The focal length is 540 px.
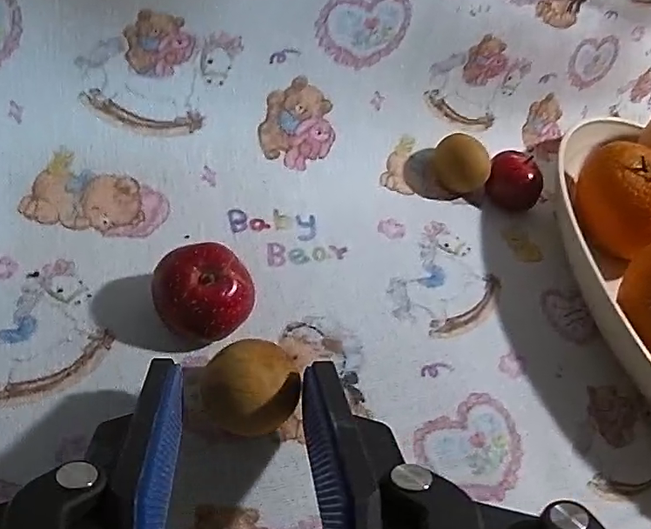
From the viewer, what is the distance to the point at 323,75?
0.603 ft

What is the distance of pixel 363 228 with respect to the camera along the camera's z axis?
18.8cm

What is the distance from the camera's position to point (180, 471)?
0.120 m

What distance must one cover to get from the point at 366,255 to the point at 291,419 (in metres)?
0.066

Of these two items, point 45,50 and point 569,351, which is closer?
point 45,50

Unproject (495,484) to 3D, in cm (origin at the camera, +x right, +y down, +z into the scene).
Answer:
(5.0, 6.2, 13.8)

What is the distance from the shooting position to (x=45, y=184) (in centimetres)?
15.7

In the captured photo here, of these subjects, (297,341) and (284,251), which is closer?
(297,341)

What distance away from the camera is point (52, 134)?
155mm

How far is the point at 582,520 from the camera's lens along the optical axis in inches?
2.85

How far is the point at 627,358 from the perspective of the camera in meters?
0.152

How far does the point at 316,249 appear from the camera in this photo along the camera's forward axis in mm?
176

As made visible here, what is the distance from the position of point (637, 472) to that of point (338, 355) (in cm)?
11.3

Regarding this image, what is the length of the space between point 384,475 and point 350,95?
148mm

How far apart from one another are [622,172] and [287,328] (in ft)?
0.477

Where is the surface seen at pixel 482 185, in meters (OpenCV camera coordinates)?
(0.068, -0.033, 0.220)

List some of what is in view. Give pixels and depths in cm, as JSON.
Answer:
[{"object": "red apple", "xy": [204, 290], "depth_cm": 13.4}, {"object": "small tan fruit", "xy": [250, 388], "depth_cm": 11.7}, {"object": "small red fruit", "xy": [515, 179], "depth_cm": 20.7}]
